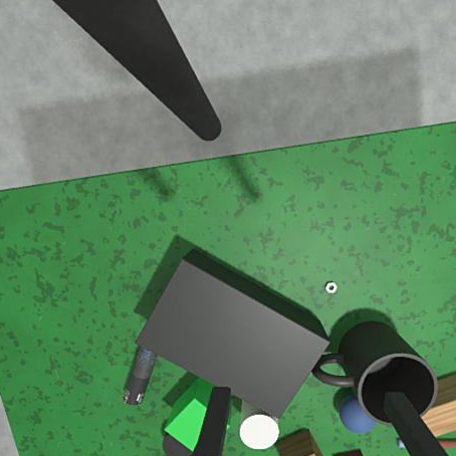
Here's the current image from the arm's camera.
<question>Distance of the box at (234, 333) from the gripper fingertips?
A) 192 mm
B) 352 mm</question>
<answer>A</answer>
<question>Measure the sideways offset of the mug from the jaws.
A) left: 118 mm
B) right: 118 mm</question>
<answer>B</answer>
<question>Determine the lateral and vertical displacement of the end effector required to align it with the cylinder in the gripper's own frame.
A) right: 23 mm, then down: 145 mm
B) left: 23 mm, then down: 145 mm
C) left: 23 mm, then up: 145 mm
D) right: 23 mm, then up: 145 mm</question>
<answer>B</answer>
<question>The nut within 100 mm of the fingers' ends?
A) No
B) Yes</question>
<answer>A</answer>
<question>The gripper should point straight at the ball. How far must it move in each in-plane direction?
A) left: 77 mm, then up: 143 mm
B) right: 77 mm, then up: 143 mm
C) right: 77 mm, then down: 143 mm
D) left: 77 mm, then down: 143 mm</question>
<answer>C</answer>
